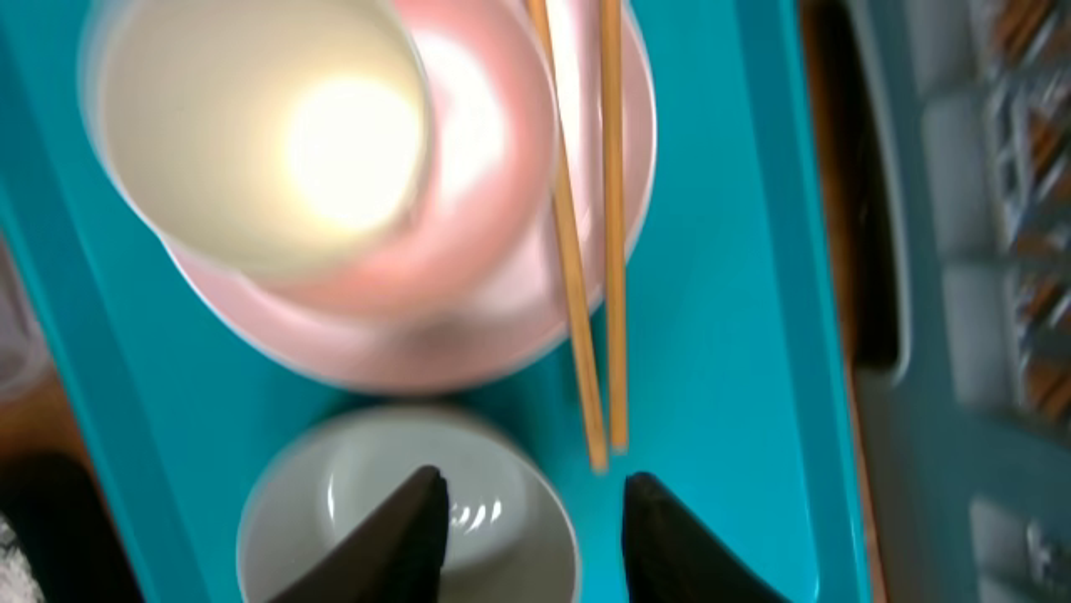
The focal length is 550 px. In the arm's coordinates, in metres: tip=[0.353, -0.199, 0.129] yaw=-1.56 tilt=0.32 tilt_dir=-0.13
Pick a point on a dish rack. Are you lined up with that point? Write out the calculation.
Dish rack: pixel (964, 404)
Spot straight below the gripper: (521, 350)
Offset right in the picture ≈ 0.151 m
Offset up in the picture ≈ -0.013 m
Picture right, in the arm's axes = (cos(yaw), sin(yaw)) = (cos(-1.56), sin(-1.56)) = (0.011, -1.000)
Picture up, in the arm's axes = (-sin(yaw), cos(yaw)) = (1.000, 0.011)
Move = offset right · picture right + offset up · picture up = 0.151 · (0.011, -1.000) + (-0.013) · (1.000, 0.011) = (-0.011, -0.151) m
Goal = tip + move = (0.353, -0.199) + (-0.011, -0.151) = (0.342, -0.350) m
Length of the move = √((-0.011)² + (-0.151)²) = 0.151 m
Lined up (within 0.02 m)? 0.151 ≥ 0.02, so no
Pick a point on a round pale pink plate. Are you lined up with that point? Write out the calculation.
Round pale pink plate: pixel (462, 350)
Spot straight below the gripper: (521, 350)
Offset right in the picture ≈ -0.023 m
Offset up in the picture ≈ -0.002 m
Picture right, in the arm's axes = (cos(yaw), sin(yaw)) = (cos(-1.56), sin(-1.56)) = (0.011, -1.000)
Picture up, in the arm's axes = (-sin(yaw), cos(yaw)) = (1.000, 0.011)
Move = offset right · picture right + offset up · picture up = -0.023 · (0.011, -1.000) + (-0.002) · (1.000, 0.011) = (-0.002, 0.023) m
Goal = tip + move = (0.353, -0.199) + (-0.002, 0.023) = (0.351, -0.176) m
Length of the move = √((-0.002)² + 0.023²) = 0.023 m
Lined up (within 0.02 m)? 0.023 ≥ 0.02, so no
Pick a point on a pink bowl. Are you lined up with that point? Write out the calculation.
Pink bowl: pixel (486, 198)
Spot straight below the gripper: (521, 350)
Offset right in the picture ≈ -0.013 m
Offset up in the picture ≈ 0.057 m
Picture right, in the arm's axes = (cos(yaw), sin(yaw)) = (cos(-1.56), sin(-1.56)) = (0.011, -1.000)
Picture up, in the arm's axes = (-sin(yaw), cos(yaw)) = (1.000, 0.011)
Move = offset right · picture right + offset up · picture up = -0.013 · (0.011, -1.000) + 0.057 · (1.000, 0.011) = (0.057, 0.014) m
Goal = tip + move = (0.353, -0.199) + (0.057, 0.014) = (0.410, -0.185) m
Length of the move = √(0.057² + 0.014²) = 0.059 m
Lined up (within 0.02 m)? 0.059 ≥ 0.02, so no
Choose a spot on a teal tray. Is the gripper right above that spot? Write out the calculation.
Teal tray: pixel (191, 407)
Spot straight below the gripper: (521, 350)
Offset right in the picture ≈ -0.138 m
Offset up in the picture ≈ -0.030 m
Picture right, in the arm's axes = (cos(yaw), sin(yaw)) = (cos(-1.56), sin(-1.56)) = (0.011, -1.000)
Picture up, in the arm's axes = (-sin(yaw), cos(yaw)) = (1.000, 0.011)
Move = offset right · picture right + offset up · picture up = -0.138 · (0.011, -1.000) + (-0.030) · (1.000, 0.011) = (-0.032, 0.138) m
Goal = tip + move = (0.353, -0.199) + (-0.032, 0.138) = (0.321, -0.061) m
Length of the move = √((-0.032)² + 0.138²) = 0.142 m
Lined up (within 0.02 m)? 0.142 ≥ 0.02, so no
